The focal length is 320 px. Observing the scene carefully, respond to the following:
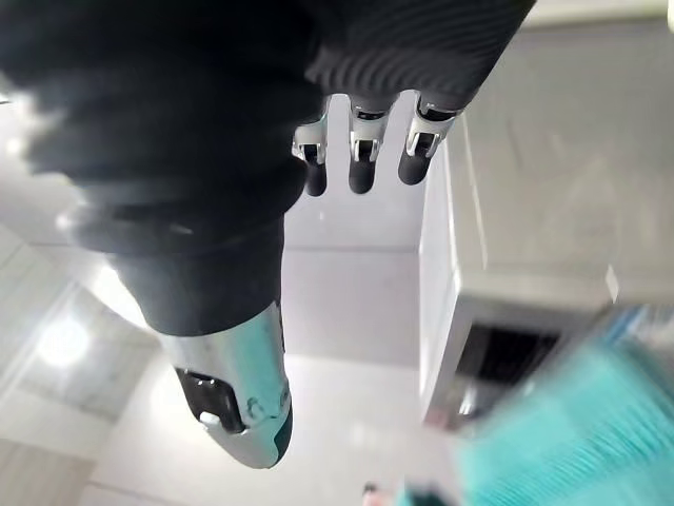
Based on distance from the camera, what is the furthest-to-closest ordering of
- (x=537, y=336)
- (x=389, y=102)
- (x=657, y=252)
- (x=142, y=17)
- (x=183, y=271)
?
(x=537, y=336) → (x=657, y=252) → (x=389, y=102) → (x=183, y=271) → (x=142, y=17)

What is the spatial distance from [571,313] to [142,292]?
0.385 m

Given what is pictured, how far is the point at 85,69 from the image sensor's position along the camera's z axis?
0.038m

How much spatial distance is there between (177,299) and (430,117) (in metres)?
0.116

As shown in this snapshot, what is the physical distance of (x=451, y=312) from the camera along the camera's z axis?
0.351 metres

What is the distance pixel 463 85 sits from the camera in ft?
0.293

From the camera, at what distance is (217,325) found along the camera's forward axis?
2.78 inches

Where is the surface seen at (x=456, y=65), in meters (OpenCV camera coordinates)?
(0.031, -0.048, 0.077)

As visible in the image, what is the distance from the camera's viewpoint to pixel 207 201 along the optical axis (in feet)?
0.187

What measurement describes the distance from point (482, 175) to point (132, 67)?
0.404 m

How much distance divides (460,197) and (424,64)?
325mm

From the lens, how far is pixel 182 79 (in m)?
0.043

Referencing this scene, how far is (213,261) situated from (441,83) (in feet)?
0.246

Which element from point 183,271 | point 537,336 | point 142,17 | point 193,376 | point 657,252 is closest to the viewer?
point 142,17

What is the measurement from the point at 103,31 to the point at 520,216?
14.75 inches

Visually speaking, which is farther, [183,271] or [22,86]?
[183,271]

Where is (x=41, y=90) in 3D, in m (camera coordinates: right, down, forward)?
(-0.037, -0.022, 0.040)

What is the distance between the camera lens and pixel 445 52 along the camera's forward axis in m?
0.070

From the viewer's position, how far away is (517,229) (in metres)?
0.325

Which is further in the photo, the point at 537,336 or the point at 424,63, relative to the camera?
the point at 537,336

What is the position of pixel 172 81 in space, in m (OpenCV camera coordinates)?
(-0.021, -0.025, 0.043)

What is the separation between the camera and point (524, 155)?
375 mm

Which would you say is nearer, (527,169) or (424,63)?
(424,63)
